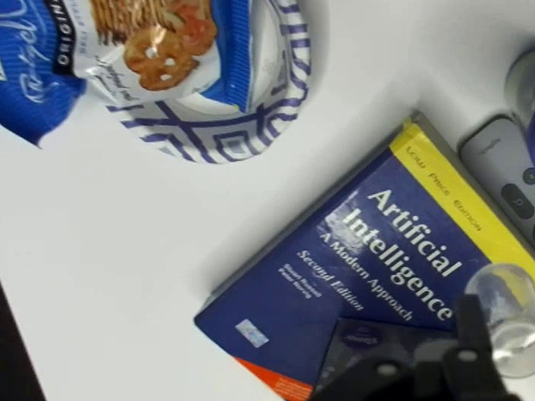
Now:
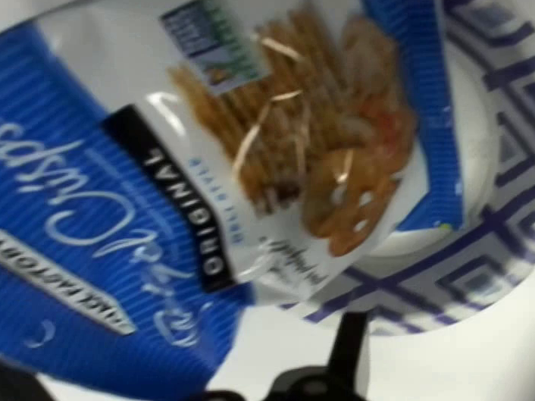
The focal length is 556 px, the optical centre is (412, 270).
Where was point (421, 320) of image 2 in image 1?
[193, 153]
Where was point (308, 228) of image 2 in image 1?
[126, 63]
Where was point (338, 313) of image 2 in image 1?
[143, 128]
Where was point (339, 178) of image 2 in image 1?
[153, 43]
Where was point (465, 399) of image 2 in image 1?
[223, 226]
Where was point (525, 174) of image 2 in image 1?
[281, 92]
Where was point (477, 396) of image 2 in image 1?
[231, 227]
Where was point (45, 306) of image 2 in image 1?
out of view
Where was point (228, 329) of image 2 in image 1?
[65, 103]
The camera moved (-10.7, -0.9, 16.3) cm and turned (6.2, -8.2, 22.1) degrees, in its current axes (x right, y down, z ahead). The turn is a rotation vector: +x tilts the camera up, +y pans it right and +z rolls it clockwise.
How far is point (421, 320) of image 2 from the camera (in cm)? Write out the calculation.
Match in image 1: (193, 153)
Lens distortion: small
Without the rotation = (193, 153) rotated by (-6.2, 8.2, -22.1) degrees = (266, 288)
Parallax in x = 266 − 421 = -155 px
Pixels from centre = 266 − 412 = -146 px
Depth = (focal length × move right − pixels from centre × move ahead) / parallax = (556 × (-10.7) − (-146) × 16.3) / (-155) = (-5949.2 − (-2379.8)) / (-155) = -3569.4 / (-155) = 23.0 cm
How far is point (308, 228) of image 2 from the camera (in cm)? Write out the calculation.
Match in image 1: (126, 63)
Lens distortion: small
Without the rotation = (126, 63) rotated by (-6.2, 8.2, -22.1) degrees = (184, 235)
Parallax in x = 184 − 308 = -124 px
Pixels from centre = 184 − 412 = -228 px
Depth = (focal length × move right − pixels from centre × move ahead) / parallax = (556 × (-10.7) − (-228) × 16.3) / (-124) = (-5949.2 − (-3716.4)) / (-124) = -2232.8 / (-124) = 18.0 cm
